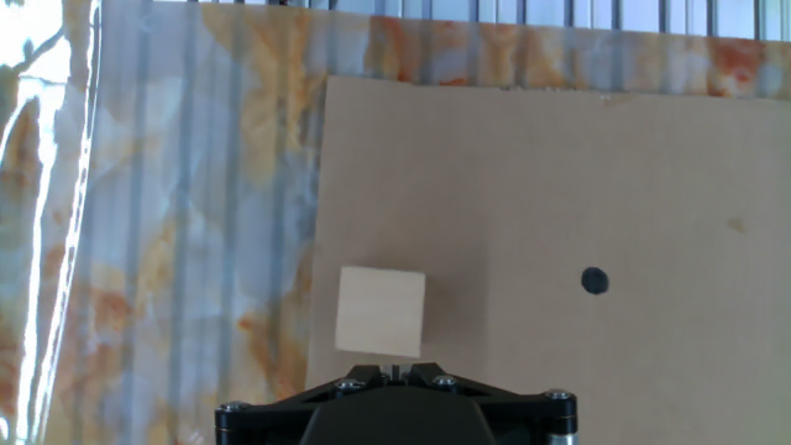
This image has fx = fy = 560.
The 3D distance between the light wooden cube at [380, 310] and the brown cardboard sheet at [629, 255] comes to 21.2 cm.
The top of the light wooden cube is 6.8 cm above the table.
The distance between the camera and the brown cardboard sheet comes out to 45.5 cm.
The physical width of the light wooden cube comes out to 5.9 cm.
